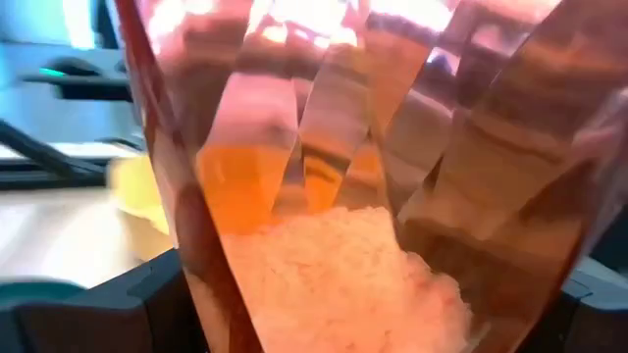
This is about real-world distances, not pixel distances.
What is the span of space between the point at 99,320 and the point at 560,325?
0.270 ft

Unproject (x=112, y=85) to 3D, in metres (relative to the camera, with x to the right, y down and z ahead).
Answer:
(-0.515, -0.238, 0.819)

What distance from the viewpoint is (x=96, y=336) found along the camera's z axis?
0.05 metres

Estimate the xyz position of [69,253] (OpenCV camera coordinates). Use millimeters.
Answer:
(-263, 82, 344)

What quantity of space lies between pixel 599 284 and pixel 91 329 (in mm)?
91

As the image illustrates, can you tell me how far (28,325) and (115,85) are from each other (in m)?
0.95

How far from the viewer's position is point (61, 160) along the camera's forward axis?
1.448 ft

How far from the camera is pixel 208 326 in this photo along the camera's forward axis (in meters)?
0.07

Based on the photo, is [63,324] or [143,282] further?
[143,282]

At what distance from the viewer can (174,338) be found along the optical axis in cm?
6.9

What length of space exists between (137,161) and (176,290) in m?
0.37

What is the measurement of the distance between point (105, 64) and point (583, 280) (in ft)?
3.64

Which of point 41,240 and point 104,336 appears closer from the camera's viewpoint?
point 104,336

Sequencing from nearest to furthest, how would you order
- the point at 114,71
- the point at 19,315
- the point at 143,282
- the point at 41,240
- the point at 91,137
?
1. the point at 19,315
2. the point at 143,282
3. the point at 41,240
4. the point at 91,137
5. the point at 114,71

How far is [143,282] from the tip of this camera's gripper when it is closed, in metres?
0.06

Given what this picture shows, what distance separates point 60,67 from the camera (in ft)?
2.68

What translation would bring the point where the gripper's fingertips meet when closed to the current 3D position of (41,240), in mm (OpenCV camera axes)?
(-315, 52, 248)

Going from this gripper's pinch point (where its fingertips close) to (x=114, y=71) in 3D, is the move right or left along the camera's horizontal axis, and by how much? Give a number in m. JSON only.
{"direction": "left", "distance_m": 0.537}

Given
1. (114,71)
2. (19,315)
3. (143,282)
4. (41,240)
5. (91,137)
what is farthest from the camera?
(114,71)

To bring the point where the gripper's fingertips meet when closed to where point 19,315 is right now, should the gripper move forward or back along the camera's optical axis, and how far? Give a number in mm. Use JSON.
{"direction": "back", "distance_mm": 72}

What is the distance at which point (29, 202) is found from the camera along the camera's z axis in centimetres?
41.6

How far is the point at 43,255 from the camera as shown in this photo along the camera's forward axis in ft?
1.11

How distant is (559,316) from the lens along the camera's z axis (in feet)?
0.20

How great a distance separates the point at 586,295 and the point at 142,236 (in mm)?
356

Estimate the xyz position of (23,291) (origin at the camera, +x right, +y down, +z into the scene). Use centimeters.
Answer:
(-23.2, 9.1, 25.5)

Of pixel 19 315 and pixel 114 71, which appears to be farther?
pixel 114 71

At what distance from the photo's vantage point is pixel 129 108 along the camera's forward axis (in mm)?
800
